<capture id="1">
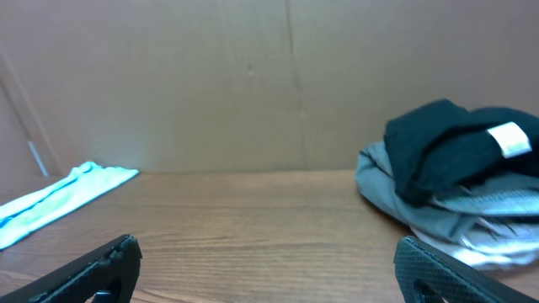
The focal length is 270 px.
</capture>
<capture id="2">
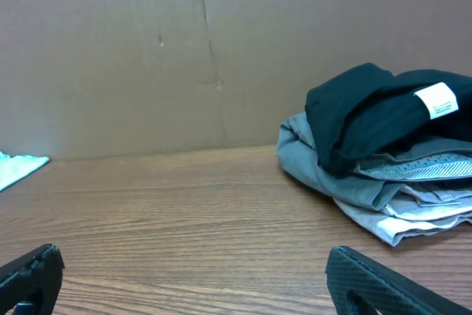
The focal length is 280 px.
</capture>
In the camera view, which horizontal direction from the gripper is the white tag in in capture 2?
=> Right
